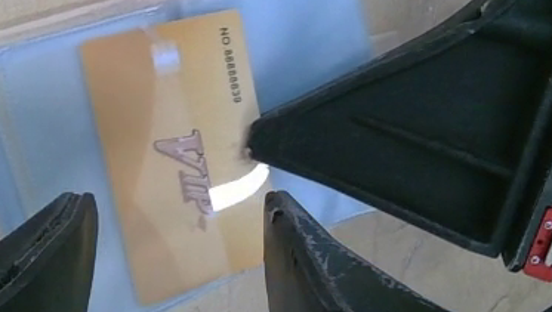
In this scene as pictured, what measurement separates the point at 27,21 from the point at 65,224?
0.093 m

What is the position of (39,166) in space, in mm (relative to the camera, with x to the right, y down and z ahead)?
(-72, 3, 187)

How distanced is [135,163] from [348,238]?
99 mm

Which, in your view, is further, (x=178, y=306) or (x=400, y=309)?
(x=178, y=306)

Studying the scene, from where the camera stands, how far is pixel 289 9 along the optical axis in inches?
8.68

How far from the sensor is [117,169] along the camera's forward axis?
7.74 inches

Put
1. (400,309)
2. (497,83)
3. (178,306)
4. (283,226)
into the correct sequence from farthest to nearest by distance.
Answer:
1. (178,306)
2. (497,83)
3. (283,226)
4. (400,309)

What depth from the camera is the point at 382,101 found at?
191 millimetres

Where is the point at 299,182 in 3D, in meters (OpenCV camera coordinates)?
(0.008, 0.009, 0.229)

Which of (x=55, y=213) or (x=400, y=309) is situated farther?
(x=55, y=213)

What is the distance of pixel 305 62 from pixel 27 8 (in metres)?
0.097

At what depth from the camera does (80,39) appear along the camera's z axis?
0.190 metres

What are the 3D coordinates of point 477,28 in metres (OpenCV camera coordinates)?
(0.053, -0.034, 0.173)

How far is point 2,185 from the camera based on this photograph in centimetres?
18.2

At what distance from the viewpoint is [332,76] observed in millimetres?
236

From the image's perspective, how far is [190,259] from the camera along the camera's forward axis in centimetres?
20.7

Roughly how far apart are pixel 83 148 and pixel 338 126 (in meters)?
0.079

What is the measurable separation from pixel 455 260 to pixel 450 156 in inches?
4.70

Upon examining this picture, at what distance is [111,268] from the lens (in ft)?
0.664

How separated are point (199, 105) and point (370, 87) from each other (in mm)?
53

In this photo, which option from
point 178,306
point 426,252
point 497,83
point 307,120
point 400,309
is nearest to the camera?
point 400,309

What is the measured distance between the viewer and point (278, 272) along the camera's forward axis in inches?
4.76

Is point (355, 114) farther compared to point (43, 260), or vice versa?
point (355, 114)
